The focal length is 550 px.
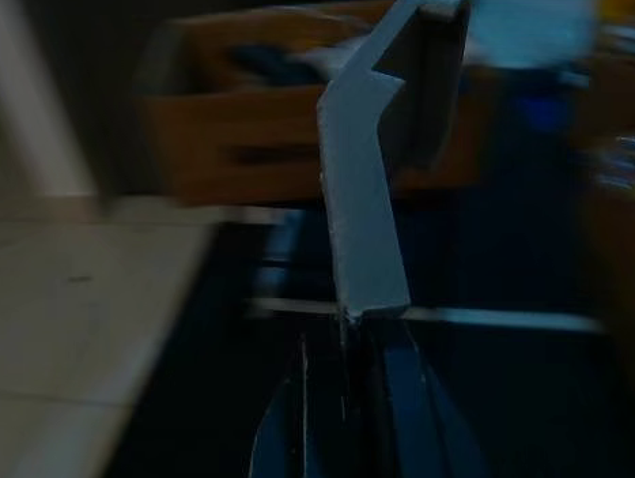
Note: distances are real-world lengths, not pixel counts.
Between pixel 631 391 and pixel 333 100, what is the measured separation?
1.00 m

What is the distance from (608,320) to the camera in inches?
38.55

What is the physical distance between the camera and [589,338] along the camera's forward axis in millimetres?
1021

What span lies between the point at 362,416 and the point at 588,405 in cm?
98.0

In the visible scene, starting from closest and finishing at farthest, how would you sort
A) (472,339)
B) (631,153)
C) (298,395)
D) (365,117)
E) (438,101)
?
(298,395)
(365,117)
(438,101)
(631,153)
(472,339)

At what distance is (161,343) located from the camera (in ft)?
3.61

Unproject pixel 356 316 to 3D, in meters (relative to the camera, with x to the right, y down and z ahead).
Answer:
(0.006, 0.012, 0.088)

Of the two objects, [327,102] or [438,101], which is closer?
[327,102]

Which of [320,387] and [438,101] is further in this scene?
[438,101]

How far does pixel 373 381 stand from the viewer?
0.08m

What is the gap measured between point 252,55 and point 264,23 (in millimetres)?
149

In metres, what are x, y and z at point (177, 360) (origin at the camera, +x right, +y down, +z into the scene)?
(-0.273, 0.235, 1.065)

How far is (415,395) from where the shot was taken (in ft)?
0.25

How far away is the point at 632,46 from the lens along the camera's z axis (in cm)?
127.2

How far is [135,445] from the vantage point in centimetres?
92.8

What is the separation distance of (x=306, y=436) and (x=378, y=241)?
0.04 metres

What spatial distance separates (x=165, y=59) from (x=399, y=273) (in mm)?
833

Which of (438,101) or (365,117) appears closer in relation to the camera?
(365,117)

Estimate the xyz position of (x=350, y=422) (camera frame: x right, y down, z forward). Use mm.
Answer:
(4, 25, 76)

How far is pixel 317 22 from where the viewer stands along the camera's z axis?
0.92m

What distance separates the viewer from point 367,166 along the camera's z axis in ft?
0.36

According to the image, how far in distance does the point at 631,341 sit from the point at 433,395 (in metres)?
0.97

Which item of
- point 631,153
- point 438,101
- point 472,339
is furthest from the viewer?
point 472,339
